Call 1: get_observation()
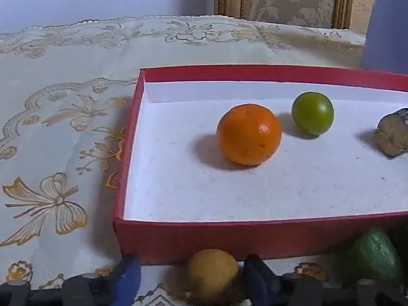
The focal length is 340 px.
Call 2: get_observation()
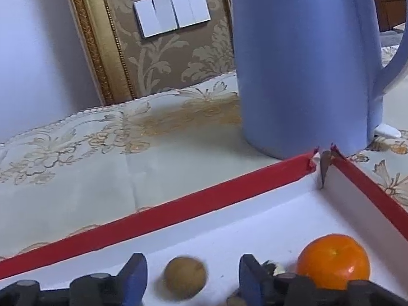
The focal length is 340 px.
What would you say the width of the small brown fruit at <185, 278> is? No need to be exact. around 3 centimetres
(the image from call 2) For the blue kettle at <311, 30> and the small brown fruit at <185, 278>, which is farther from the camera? the blue kettle
